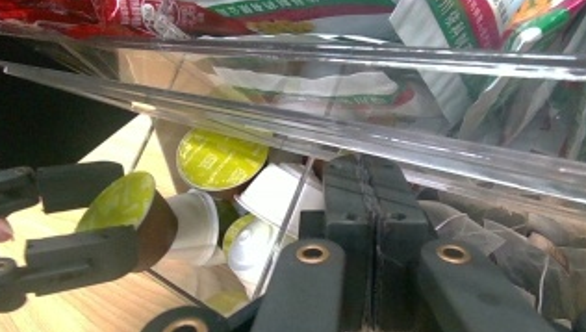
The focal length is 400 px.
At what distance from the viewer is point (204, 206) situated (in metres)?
0.252

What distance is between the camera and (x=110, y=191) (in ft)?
0.709

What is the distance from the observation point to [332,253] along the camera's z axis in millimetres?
70

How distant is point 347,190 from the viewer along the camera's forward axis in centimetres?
9.3

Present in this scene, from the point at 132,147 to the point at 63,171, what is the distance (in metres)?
0.291

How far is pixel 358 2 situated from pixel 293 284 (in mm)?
80

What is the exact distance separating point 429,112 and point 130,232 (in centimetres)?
13.4

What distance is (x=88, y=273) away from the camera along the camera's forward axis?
174 millimetres

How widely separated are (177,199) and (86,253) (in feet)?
0.260

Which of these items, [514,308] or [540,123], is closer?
[514,308]

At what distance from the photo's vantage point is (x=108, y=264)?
0.177 metres

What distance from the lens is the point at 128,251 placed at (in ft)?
0.591

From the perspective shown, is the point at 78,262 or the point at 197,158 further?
the point at 197,158

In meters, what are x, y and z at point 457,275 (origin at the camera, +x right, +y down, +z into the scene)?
(0.027, 0.018, 0.063)

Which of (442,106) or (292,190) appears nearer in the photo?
(442,106)

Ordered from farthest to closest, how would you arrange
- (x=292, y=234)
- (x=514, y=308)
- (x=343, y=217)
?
(x=292, y=234)
(x=343, y=217)
(x=514, y=308)

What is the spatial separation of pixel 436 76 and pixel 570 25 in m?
0.033

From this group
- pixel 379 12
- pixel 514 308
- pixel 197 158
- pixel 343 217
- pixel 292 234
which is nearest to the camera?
pixel 514 308

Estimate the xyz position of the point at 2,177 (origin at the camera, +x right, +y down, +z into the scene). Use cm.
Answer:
(-14.2, 0.5, 20.9)

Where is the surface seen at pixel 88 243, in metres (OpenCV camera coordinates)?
(-0.082, 0.031, 0.169)

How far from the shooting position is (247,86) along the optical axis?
129 millimetres

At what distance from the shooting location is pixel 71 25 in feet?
0.500

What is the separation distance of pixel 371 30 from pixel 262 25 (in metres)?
0.037
